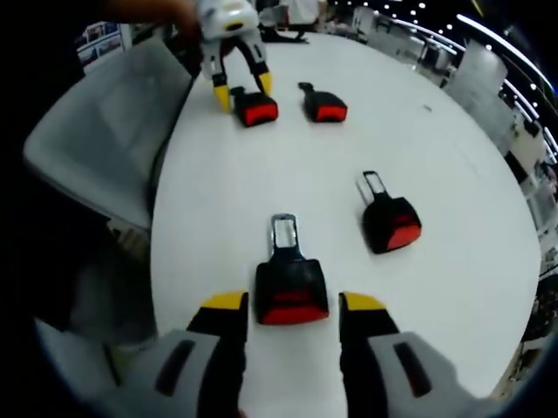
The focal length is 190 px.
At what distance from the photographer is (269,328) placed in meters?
0.13

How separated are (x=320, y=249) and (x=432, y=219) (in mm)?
155

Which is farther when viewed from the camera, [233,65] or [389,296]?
[233,65]

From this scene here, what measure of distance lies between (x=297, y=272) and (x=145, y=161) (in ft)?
0.84

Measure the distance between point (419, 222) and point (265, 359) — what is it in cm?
17.8

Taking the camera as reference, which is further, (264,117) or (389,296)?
(264,117)

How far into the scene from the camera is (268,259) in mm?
154

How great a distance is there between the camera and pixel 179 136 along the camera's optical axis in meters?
0.23

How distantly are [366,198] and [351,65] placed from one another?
22.44 inches

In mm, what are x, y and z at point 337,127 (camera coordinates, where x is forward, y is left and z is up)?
(244, -77, 127)

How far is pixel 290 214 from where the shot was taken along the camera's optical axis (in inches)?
6.64

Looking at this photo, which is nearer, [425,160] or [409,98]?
[425,160]

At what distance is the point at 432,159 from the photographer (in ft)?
0.76

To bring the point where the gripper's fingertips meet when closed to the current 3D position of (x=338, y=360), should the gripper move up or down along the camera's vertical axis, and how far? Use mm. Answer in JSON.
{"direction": "down", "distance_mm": 61}

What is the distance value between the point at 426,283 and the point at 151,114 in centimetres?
45.4

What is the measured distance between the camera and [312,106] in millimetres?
231

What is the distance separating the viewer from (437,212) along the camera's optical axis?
0.18 meters

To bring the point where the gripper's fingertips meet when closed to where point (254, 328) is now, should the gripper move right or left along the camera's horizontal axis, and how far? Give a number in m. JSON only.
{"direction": "left", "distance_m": 0.029}

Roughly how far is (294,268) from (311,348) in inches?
2.89

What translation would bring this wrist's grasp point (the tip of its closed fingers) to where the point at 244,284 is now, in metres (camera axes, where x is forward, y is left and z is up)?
(0.018, 0.038, 0.003)

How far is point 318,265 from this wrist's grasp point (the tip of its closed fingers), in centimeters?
3.2

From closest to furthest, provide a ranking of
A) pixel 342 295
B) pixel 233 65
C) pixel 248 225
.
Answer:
1. pixel 342 295
2. pixel 248 225
3. pixel 233 65

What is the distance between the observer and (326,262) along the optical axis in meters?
0.15

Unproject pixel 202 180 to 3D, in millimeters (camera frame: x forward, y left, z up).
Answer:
(191, 92, 37)

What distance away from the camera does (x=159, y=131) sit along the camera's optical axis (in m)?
0.24

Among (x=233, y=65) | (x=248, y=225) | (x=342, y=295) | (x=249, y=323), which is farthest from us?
(x=233, y=65)

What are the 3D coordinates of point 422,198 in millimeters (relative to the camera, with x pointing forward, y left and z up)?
(191, -178, 19)
